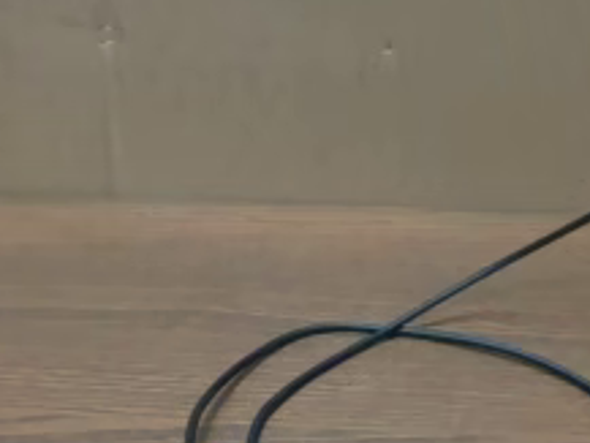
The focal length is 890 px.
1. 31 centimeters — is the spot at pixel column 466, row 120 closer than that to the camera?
Nope
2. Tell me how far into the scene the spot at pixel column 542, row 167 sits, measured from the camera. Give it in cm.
60.9 centimeters
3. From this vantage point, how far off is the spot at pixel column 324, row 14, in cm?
57.9 centimeters
